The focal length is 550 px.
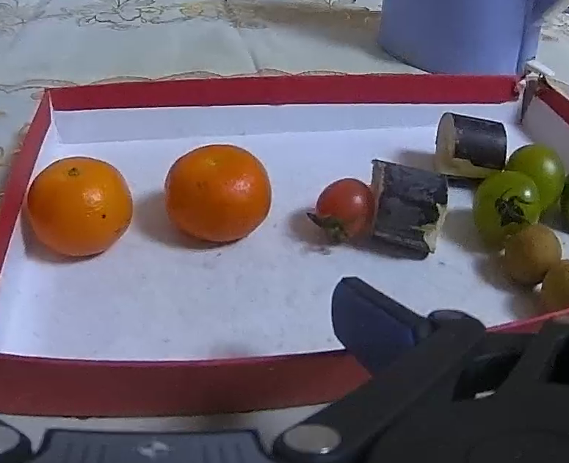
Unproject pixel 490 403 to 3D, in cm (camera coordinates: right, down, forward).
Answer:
(3.2, 2.6, 7.5)

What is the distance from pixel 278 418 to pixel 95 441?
0.382 feet

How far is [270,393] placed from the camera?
0.163 meters

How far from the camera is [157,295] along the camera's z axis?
0.210 metres

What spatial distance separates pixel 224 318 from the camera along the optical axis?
0.205m

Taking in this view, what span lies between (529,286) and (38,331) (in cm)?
20.7

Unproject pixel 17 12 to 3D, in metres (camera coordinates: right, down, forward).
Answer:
(-0.285, -0.237, 0.508)

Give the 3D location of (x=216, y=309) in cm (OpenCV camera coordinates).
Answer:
(-2.5, 3.0, 20.8)

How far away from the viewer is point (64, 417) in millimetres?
160

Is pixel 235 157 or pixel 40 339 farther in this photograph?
pixel 235 157

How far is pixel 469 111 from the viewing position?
0.346 metres

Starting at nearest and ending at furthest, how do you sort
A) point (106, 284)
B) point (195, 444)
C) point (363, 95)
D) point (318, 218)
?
1. point (195, 444)
2. point (106, 284)
3. point (318, 218)
4. point (363, 95)

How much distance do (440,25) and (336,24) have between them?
13.7 centimetres

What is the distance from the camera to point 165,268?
0.222 m

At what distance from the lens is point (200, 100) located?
11.79 inches

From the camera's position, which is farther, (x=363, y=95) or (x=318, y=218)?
(x=363, y=95)

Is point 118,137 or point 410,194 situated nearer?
point 410,194

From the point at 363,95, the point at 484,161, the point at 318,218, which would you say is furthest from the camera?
the point at 363,95

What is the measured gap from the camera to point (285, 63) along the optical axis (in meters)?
0.421

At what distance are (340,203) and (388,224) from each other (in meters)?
0.023

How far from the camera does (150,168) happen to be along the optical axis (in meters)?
0.278

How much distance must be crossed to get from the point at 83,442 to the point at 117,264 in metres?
0.164

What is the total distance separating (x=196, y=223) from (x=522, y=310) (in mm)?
147
